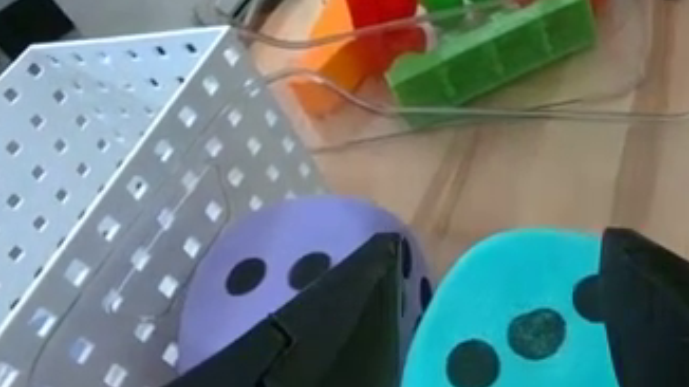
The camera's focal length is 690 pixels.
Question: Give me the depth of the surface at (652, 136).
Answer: About 33.6 cm.

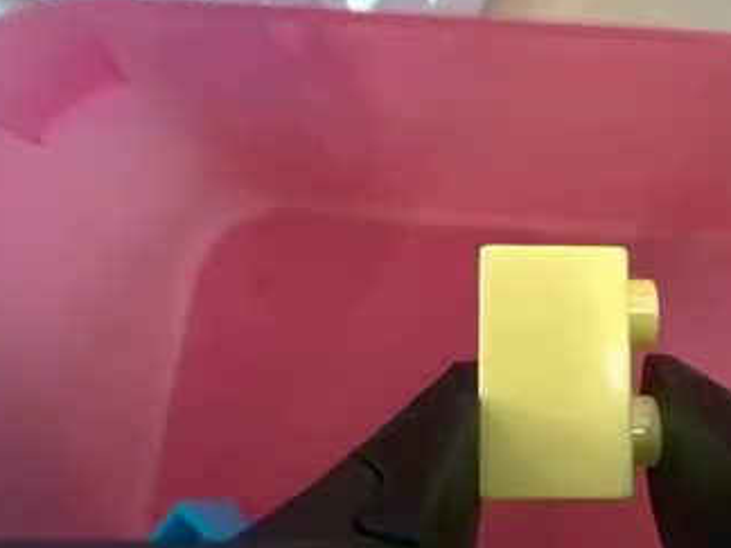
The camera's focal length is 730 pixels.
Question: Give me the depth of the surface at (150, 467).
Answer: About 16.1 cm.

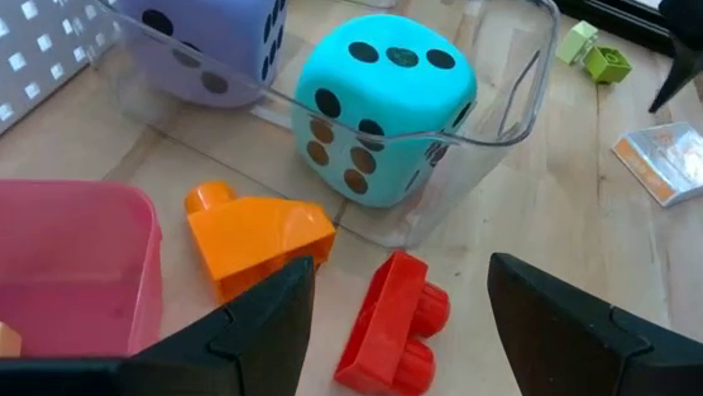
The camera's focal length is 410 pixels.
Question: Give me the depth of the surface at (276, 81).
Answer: About 30.9 cm.

